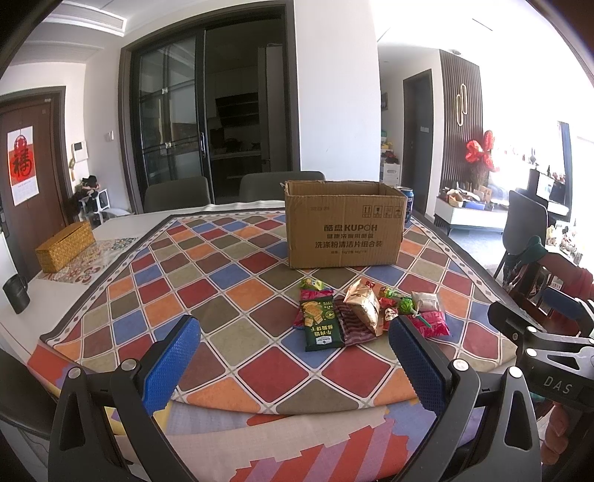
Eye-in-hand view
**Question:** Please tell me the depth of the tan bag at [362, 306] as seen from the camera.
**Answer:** About 291 millimeters.

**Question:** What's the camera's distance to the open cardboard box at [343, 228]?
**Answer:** About 409 millimeters.

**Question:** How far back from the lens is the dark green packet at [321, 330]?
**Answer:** About 293 millimeters.

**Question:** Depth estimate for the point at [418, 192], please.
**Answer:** About 2996 millimeters.

